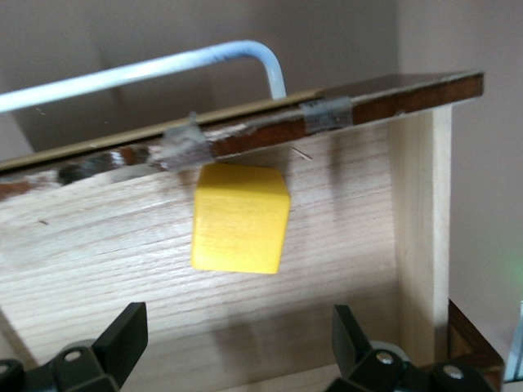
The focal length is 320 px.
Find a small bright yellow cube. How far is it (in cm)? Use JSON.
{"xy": [242, 202], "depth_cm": 16.5}
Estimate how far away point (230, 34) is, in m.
0.274
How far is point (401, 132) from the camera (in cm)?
18.9
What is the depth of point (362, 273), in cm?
25.1
